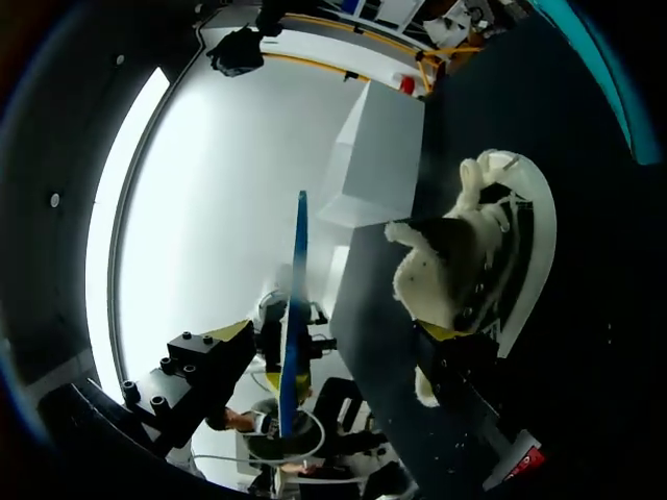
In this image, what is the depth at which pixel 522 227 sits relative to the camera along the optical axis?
12.2cm

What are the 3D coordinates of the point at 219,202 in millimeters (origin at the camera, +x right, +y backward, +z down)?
(-829, -1410, -324)

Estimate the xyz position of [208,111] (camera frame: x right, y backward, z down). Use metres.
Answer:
(-1.055, -1.369, -1.138)

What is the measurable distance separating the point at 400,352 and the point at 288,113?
175.6 cm

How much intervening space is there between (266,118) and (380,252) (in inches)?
60.60

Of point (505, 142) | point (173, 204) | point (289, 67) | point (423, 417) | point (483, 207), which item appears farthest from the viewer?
point (289, 67)

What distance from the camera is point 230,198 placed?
4.680 feet

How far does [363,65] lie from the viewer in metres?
1.574

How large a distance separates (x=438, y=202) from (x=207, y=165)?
1.641 m

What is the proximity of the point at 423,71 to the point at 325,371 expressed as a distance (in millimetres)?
2665

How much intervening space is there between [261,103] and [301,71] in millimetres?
504

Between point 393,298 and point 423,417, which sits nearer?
point 423,417

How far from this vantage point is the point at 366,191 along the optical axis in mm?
379

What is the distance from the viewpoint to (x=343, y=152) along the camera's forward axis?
0.735 metres

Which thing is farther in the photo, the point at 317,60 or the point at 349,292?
the point at 317,60

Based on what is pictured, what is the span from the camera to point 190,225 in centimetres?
136.4

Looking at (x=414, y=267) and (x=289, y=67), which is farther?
(x=289, y=67)

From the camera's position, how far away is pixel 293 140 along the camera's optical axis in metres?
1.498

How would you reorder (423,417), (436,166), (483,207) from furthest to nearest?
(436,166) → (423,417) → (483,207)

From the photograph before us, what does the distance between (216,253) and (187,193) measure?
52.9 cm

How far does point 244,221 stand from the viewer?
1.448 meters

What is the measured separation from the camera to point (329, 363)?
1.599m

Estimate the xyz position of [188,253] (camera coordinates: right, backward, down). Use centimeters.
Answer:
(-107.3, -135.9, 4.4)
